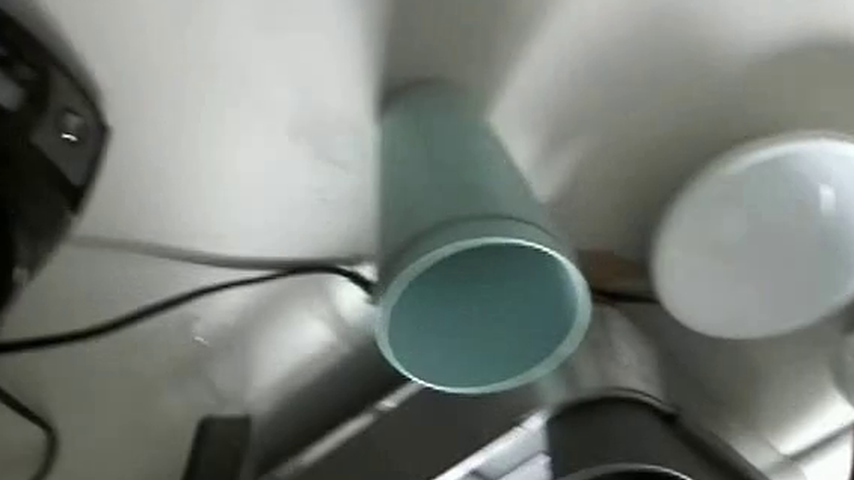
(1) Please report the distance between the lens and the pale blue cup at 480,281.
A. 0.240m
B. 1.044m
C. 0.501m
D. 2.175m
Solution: C. 0.501m
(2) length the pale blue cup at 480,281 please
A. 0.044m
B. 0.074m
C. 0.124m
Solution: C. 0.124m
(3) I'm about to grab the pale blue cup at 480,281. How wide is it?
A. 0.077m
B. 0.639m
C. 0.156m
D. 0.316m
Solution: A. 0.077m
